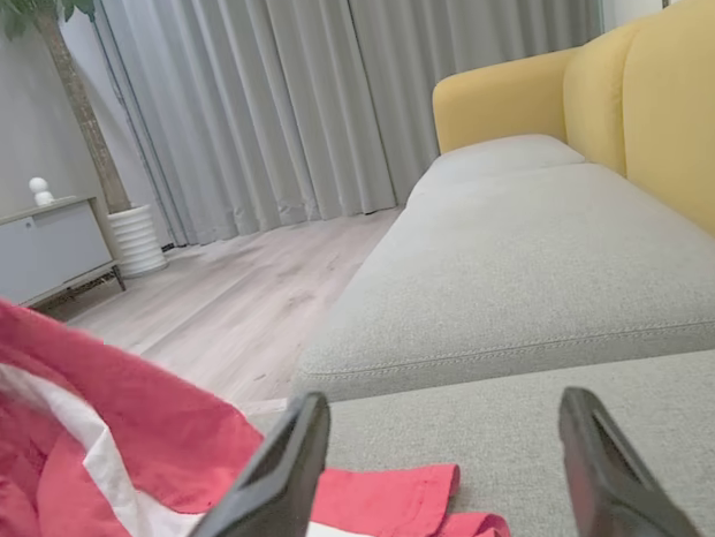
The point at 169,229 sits 4.148 meters from the camera.
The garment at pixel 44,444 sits 0.284 meters from the camera.
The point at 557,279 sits 0.623 meters from the camera.
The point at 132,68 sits 3.897 meters from the camera.
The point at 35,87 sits 3.274 meters from the camera.
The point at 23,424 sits 0.286 meters from the camera.
